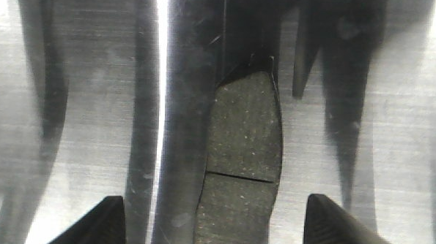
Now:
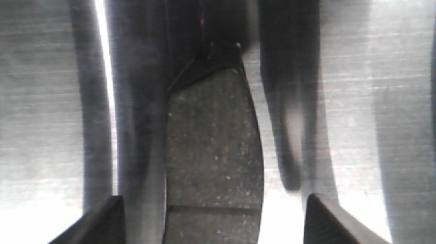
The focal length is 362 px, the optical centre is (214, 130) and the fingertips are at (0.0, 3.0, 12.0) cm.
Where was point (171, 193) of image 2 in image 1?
[209, 161]
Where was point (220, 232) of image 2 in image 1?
[243, 197]
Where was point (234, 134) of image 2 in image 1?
[261, 120]
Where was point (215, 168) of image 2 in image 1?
[244, 145]
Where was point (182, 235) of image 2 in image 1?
[214, 196]
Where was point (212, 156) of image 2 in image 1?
[242, 135]
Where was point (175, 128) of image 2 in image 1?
[218, 111]
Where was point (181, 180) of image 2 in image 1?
[218, 151]
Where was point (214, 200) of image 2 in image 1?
[241, 170]
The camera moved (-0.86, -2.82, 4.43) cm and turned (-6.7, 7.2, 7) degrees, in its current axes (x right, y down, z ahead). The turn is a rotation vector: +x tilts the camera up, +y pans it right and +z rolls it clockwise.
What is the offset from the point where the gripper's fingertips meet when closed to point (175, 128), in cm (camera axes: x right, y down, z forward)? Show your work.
Match in image 1: (218, 111)
Lens distortion: small
With the camera's turn undone = (218, 111) rotated by (6.7, -7.2, -7) degrees = (167, 70)
Shift in y = 70 − 128 = -58 px
Pixels from centre = 70 − 130 = -60 px
Depth = (focal length × move down − pixels from centre × move ahead) / shift = (362 × (-2.82) − (-60) × 4.43) / (-58) = (-1020.84 − (-265.8)) / (-58) = -755.04 / (-58) = 13.0 cm
Right of the camera = (x − centre x) × depth / focal length = (175 − 214) × 13.0 / 362 = -1.4 cm
Down from the camera = (y − centre y) × depth / focal length = (128 − 130) × 13.0 / 362 = -0.1 cm
Offset = (right, down, depth) − fingertips = (-1.4, -0.1, 13.0) − (0.0, 3.0, 12.0) = (-1.4, -3.1, 1.0) cm
If I closed now, would that point be between the fingertips? no
